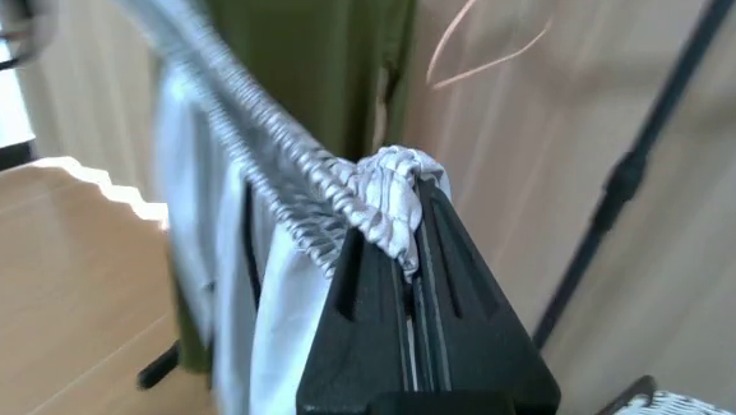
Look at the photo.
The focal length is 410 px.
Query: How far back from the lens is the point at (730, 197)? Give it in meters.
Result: 0.629 m
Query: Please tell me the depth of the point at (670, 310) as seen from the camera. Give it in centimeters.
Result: 75.4 cm
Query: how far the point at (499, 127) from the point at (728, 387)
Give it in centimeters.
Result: 68.4 cm
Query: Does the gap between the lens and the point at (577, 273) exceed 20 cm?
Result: yes
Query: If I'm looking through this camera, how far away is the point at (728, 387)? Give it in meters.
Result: 0.788 m
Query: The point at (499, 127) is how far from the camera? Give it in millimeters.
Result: 705 mm
